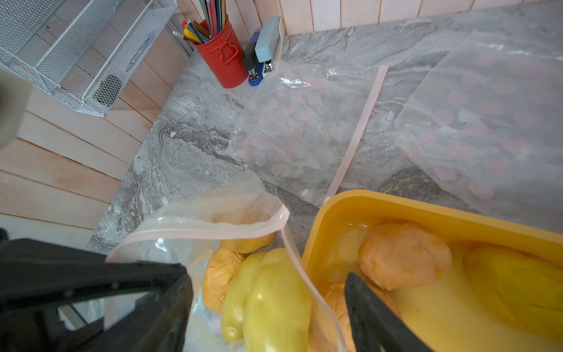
Fingertips to the yellow tray at 446,316: how far, in m? Answer in JSON. -> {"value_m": 0.24}
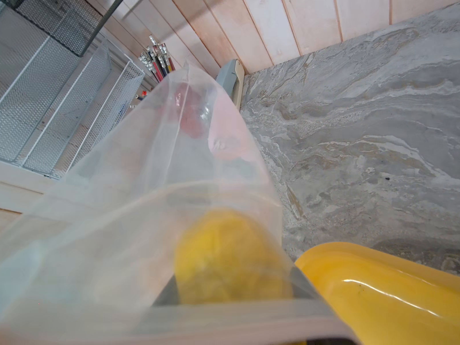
Fingertips to the yellow tray at 402,302: how far, in m? Answer in JSON. -> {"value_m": 0.18}
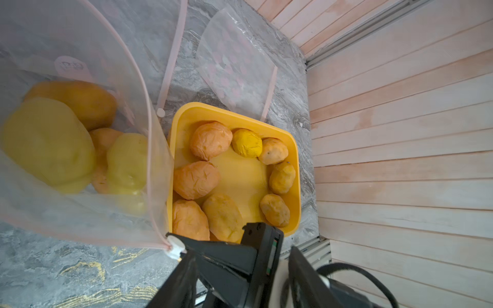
Fingertips to the yellow tray at 245,174: how far, in m? Answer in JSON. -> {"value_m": 0.34}
